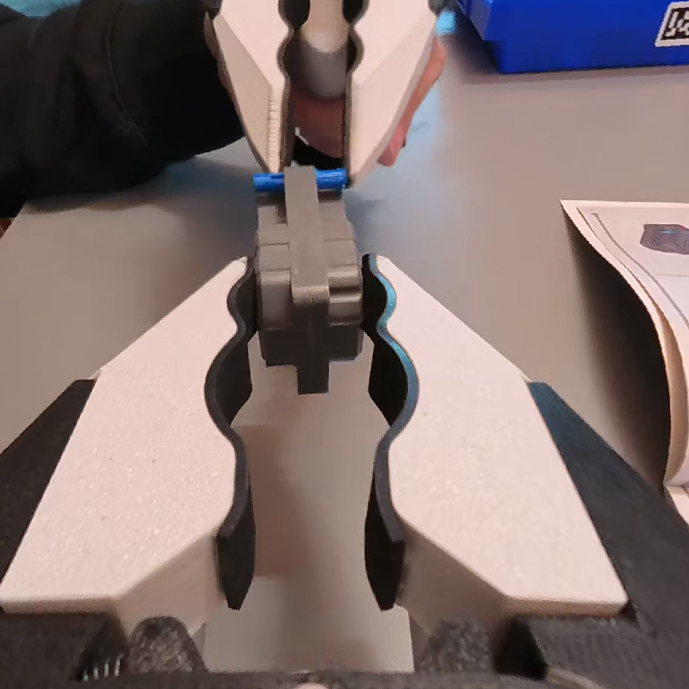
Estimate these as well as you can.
Query: Which one's nearer, the grey brick assembly at pixel (307, 297) or the spot at pixel (634, 364)?
Result: The grey brick assembly at pixel (307, 297) is closest.
Query: Judge whether the small blue plastic pin at pixel (331, 179) lies more than 27 centimeters away from the camera.
Result: no
Query: how far away is the spot at pixel (413, 565) from the camera in this shot
Answer in cm.
Result: I'd estimate 7.2 centimeters.
